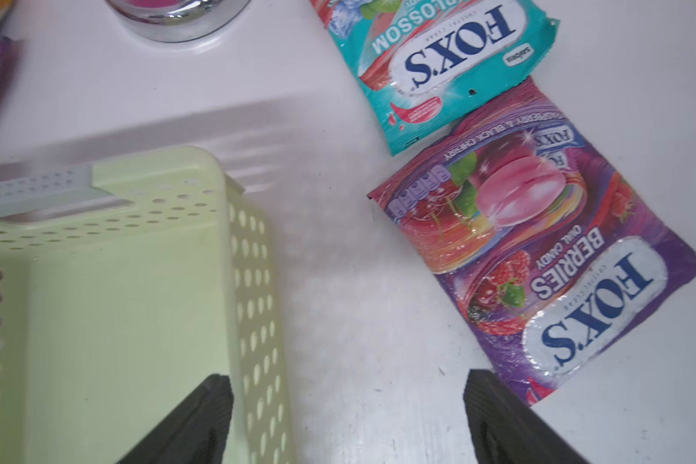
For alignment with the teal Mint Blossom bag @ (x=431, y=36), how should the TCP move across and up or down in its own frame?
6.8 centimeters right; 10.3 centimeters up

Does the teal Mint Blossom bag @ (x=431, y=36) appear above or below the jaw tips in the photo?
above

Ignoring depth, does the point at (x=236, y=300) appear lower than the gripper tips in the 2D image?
no

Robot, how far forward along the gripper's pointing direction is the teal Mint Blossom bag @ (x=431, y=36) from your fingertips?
roughly 17.0 centimeters

